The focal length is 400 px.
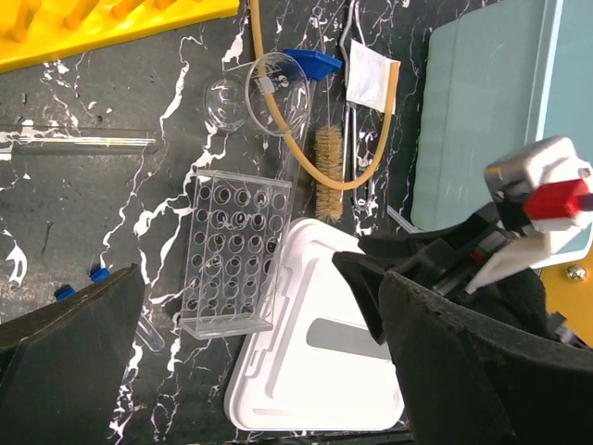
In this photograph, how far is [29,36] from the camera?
0.23 metres

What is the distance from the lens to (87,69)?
0.26 metres

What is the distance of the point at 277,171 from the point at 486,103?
0.23 metres

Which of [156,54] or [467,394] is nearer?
[467,394]

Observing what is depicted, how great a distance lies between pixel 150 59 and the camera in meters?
0.29

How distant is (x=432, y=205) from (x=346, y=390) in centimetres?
23.9

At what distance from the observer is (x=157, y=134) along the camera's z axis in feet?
0.98

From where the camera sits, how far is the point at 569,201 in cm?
16.8

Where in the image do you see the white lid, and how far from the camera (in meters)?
[314, 362], 0.424 meters

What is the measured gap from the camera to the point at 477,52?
44.2cm

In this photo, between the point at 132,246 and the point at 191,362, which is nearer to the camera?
the point at 132,246

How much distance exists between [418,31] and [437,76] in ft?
0.19

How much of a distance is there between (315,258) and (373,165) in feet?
0.39

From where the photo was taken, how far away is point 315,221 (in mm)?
407

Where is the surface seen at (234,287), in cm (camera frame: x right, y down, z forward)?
(-5.6, 5.9, 35.9)

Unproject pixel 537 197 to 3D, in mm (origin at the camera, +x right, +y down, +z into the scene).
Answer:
(105, -11, 182)

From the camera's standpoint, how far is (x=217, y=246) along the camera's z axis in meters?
0.34
